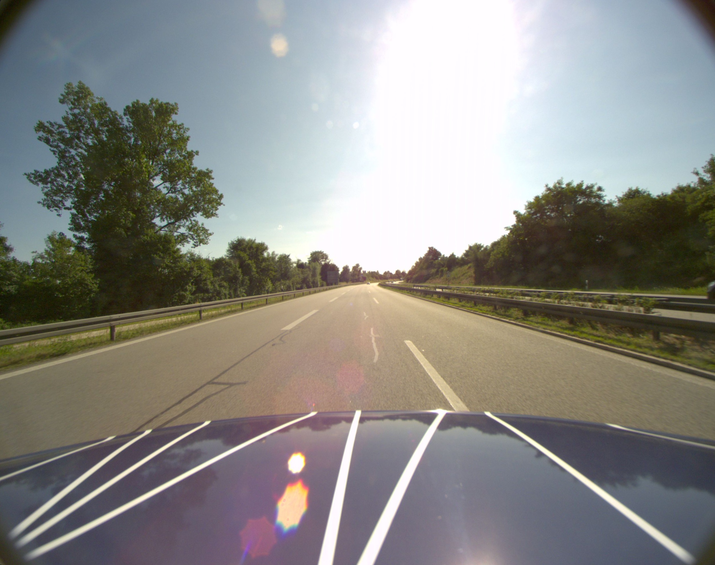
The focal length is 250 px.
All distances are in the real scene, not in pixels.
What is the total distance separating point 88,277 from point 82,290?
4.25ft

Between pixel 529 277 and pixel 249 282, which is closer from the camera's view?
pixel 529 277

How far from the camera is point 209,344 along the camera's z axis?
7.11 metres

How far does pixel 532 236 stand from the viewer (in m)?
35.7

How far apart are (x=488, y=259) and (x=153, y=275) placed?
61358mm

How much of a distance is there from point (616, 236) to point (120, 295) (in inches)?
2178

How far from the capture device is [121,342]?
24.6ft

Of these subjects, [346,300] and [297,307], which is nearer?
[297,307]

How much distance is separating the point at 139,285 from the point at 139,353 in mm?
30626

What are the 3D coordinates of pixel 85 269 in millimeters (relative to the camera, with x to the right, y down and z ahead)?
(-26794, -1496, 24599)

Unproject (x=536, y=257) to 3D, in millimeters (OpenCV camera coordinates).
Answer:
(27737, -4350, 39289)

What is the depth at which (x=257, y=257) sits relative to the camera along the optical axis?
5338cm

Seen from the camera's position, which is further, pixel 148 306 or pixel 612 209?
pixel 148 306

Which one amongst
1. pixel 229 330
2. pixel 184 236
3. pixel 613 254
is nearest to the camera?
pixel 229 330

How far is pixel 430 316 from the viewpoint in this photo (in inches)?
443

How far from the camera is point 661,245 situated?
22.7 metres

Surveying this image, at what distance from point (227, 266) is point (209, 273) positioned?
529cm

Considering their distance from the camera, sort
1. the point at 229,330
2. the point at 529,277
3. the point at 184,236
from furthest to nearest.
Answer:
1. the point at 184,236
2. the point at 529,277
3. the point at 229,330

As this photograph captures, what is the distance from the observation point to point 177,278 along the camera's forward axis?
33.0 m

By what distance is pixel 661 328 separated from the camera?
14.9ft

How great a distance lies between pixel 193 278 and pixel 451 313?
1399 inches

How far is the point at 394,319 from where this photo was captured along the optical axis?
10723 mm

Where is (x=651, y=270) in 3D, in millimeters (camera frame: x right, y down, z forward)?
(25049, -1262, 21492)
